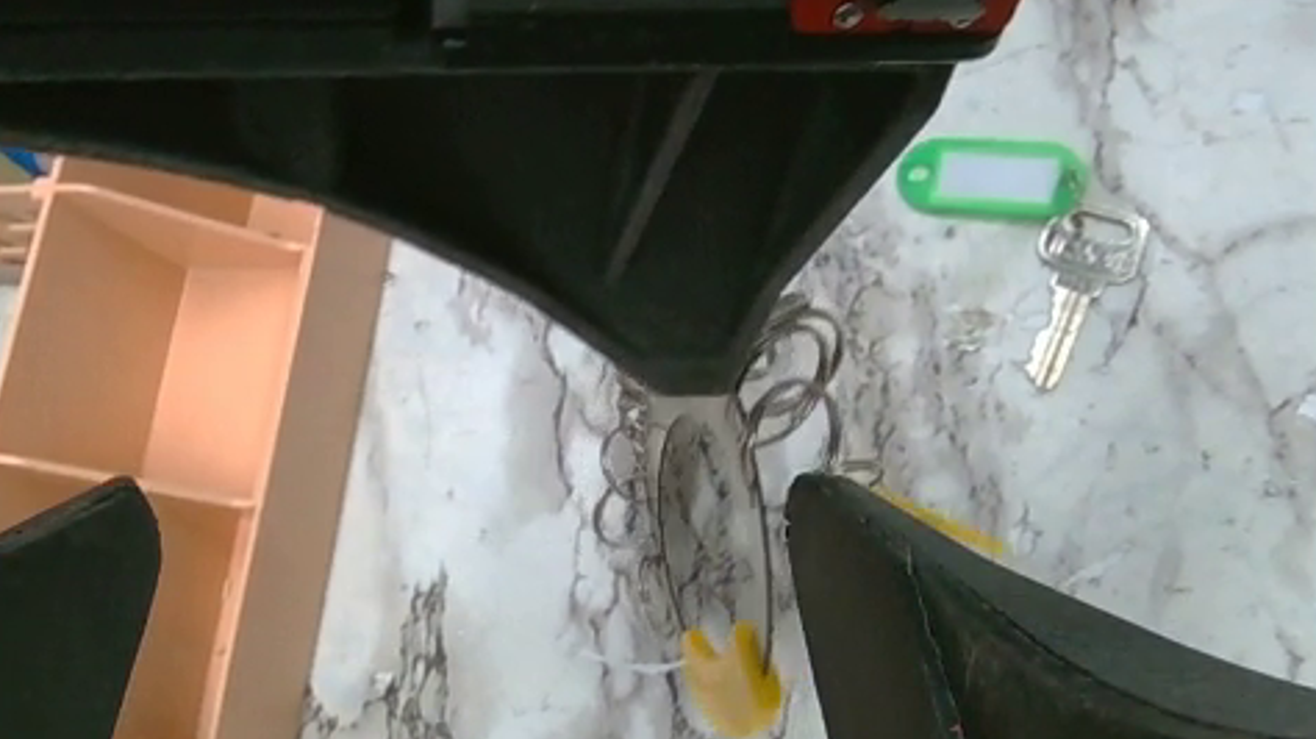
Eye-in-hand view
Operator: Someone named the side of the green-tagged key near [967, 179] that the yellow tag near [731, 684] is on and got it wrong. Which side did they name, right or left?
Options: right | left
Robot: right
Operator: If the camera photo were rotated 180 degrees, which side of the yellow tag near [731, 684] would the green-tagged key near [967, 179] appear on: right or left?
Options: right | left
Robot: left
